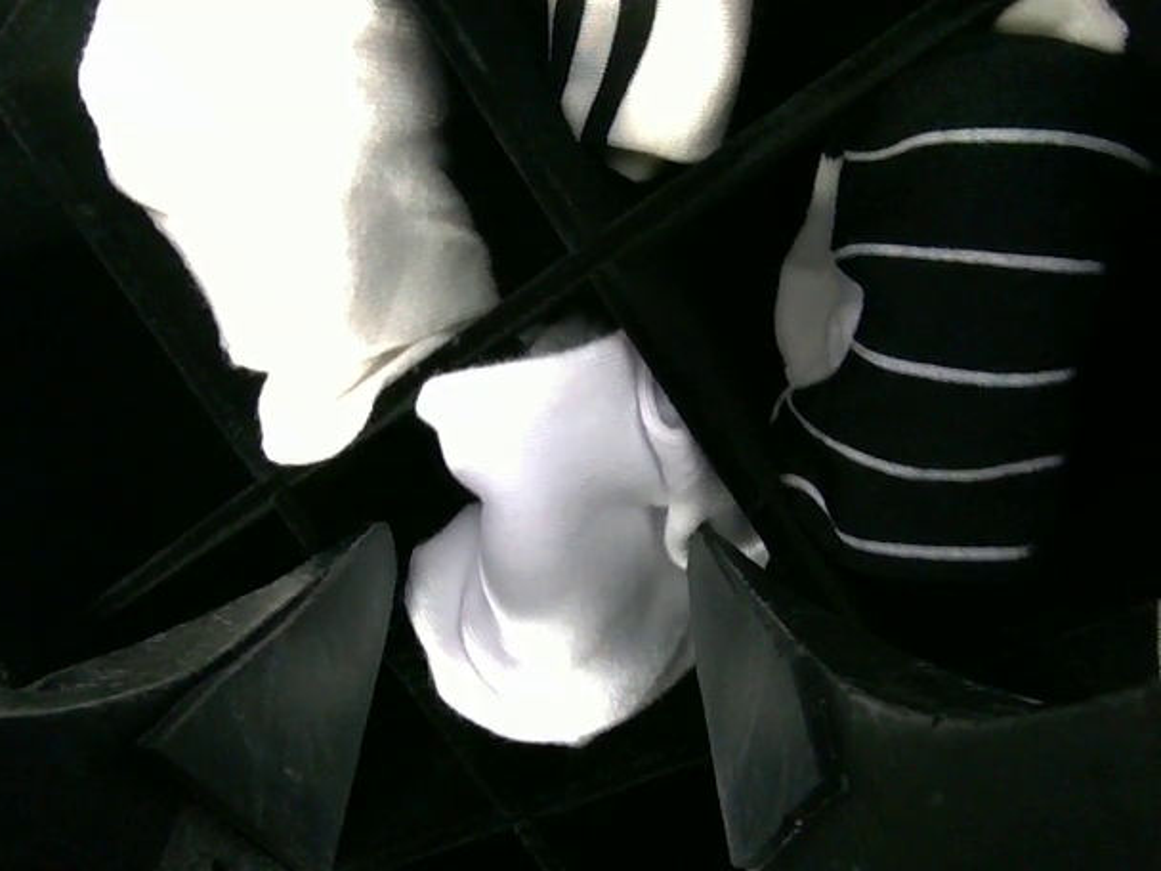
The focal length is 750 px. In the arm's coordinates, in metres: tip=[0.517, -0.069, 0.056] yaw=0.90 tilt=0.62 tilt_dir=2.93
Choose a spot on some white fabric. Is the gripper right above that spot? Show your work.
White fabric: at (268, 128)
Where the gripper would land: (538, 547)
Offset right in the image ≈ -0.042 m
Offset up in the image ≈ 0.077 m
Image right, in the arm's axes = (cos(yaw), sin(yaw)) = (cos(0.90), sin(0.90)) = (0.622, 0.783)
Image up, in the arm's axes = (-sin(yaw), cos(yaw)) = (-0.783, 0.622)
Move = offset right · image right + offset up · image up = -0.042 · (0.622, 0.783) + 0.077 · (-0.783, 0.622) = (-0.086, 0.015) m
Goal = tip + move = (0.517, -0.069) + (-0.086, 0.015) = (0.431, -0.054) m
Distance to move = √((-0.086)² + 0.015²) = 0.087 m
Lined up (within 0.02 m)? 0.087 ≥ 0.02, so no
